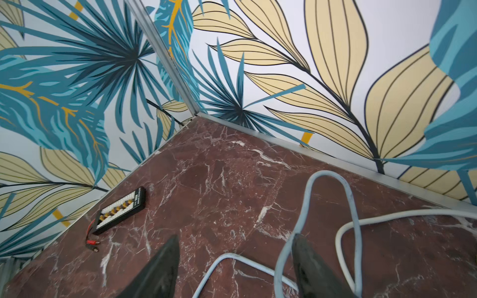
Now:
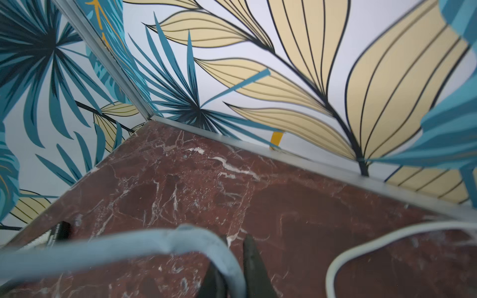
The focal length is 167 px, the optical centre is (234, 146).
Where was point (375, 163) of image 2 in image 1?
[389, 162]
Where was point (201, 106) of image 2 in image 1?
[244, 108]
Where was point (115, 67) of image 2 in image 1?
[175, 72]
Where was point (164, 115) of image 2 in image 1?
[208, 112]
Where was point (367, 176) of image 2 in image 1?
[383, 173]
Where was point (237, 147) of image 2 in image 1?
[272, 143]
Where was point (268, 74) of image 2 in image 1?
[304, 87]
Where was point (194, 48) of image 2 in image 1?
[245, 65]
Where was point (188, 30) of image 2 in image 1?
[243, 52]
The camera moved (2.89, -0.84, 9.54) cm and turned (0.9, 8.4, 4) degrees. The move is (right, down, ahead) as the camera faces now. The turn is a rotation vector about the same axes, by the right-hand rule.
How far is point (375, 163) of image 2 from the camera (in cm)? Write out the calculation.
Same point in image 1: (389, 162)
Lens distortion: small
Corrected for the turn = (389, 162) rotated by (-0.9, -8.4, -4) degrees = (349, 154)
Shift in x = 349 − 375 = -26 px
Pixels from centre = 349 − 234 = 115 px
Depth = (focal length × move right − pixels from centre × move ahead) / shift = (167 × 2.89 − 115 × 9.54) / (-26) = (482.63 − 1097.1) / (-26) = -614.47 / (-26) = 23.6 cm
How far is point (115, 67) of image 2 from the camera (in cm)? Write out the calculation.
Same point in image 1: (175, 72)
Lens distortion: small, but non-square pixels can throw off triangulation
Depth ≈ 51.6 cm
